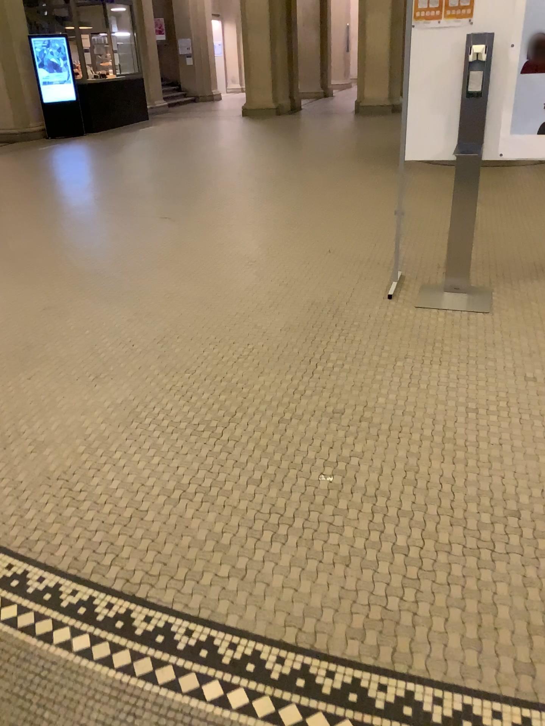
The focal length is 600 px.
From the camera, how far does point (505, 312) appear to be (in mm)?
3246

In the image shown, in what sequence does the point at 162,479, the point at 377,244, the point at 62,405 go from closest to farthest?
the point at 162,479 → the point at 62,405 → the point at 377,244

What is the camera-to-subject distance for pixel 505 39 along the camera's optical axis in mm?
3027

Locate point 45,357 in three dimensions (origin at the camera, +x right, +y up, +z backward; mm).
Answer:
(-1135, -11, -3020)

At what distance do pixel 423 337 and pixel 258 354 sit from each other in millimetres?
838

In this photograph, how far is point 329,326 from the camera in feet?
10.5

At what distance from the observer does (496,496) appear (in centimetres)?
194

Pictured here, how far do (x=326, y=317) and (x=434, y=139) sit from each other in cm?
110

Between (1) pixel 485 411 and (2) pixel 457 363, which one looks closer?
(1) pixel 485 411

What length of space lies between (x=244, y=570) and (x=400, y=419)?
952 mm

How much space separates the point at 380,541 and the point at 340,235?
317 centimetres

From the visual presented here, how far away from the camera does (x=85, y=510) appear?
1.97 metres

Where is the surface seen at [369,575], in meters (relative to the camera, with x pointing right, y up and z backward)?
(0.27, -0.61, -1.67)

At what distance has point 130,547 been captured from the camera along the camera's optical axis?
181 centimetres

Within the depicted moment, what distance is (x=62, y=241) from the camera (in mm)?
4883

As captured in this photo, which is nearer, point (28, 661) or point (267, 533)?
point (28, 661)

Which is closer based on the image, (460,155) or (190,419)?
(190,419)

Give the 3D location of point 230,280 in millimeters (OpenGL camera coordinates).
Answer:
(-268, 482, -3896)

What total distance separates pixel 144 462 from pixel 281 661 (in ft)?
3.14

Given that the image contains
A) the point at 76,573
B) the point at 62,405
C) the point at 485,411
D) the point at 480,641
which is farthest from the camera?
the point at 62,405

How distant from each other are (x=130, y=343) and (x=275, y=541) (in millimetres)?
1642

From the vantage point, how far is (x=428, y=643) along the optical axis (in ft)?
4.81

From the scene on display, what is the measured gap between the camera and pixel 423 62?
310 centimetres
